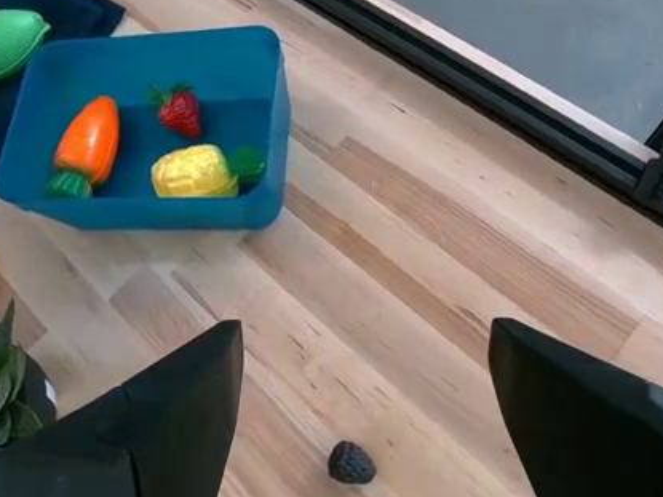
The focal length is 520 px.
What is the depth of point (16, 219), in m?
0.40
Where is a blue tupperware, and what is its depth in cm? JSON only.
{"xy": [222, 59], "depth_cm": 36.8}
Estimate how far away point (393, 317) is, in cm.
33.3
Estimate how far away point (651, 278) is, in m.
0.32
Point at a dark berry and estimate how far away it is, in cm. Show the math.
Pixel: (350, 464)
Endpoints: (328, 462), (373, 462)
Apparent size = 373 - 328 = 45 px
Physical size ~ 2.6 cm
Distance = focal length * physical size / apparent size = 520 * 2.6 / 45 = 30.0 cm
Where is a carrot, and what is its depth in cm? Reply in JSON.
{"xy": [87, 147], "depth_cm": 37.3}
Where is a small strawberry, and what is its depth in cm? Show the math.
Pixel: (179, 104)
Endpoints: (173, 89), (181, 133)
Apparent size = sqrt((181 - 173)**2 + (133 - 89)**2) = 45 px
Physical size ~ 3.2 cm
Distance = focal length * physical size / apparent size = 520 * 3.2 / 45 = 37.0 cm
